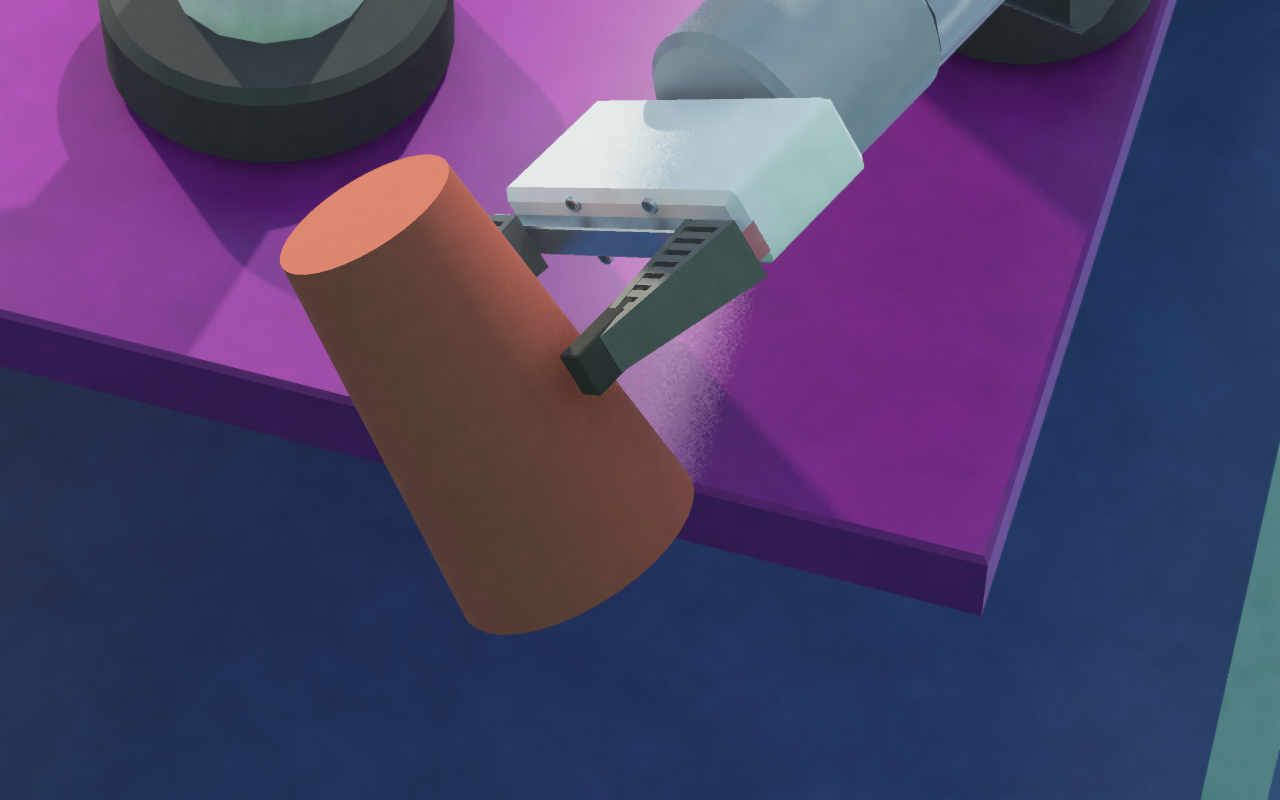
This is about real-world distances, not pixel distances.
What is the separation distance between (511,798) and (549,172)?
0.917m

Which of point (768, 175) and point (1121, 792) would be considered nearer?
point (768, 175)

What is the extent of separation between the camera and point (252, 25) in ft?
3.978

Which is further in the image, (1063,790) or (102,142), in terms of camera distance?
(1063,790)

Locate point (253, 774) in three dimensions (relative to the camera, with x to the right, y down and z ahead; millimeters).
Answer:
(-201, 195, 1928)

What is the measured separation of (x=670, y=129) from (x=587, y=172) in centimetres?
2.6

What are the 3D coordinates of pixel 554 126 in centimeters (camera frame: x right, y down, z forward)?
(-2.9, -9.2, 124.3)

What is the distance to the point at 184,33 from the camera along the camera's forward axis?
1221mm

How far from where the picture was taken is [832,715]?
1.952 meters

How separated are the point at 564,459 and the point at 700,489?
18.6 centimetres

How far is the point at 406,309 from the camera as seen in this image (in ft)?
3.100

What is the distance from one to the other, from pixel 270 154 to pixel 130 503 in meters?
0.842

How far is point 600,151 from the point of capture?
1037 millimetres

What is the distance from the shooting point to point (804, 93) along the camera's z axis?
1013mm

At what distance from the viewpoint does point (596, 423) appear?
973mm

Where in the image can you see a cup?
(482, 401)

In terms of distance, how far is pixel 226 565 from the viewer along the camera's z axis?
2.013 meters

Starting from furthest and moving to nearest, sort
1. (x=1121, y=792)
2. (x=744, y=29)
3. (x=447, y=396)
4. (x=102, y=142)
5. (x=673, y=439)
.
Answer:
1. (x=1121, y=792)
2. (x=102, y=142)
3. (x=673, y=439)
4. (x=744, y=29)
5. (x=447, y=396)
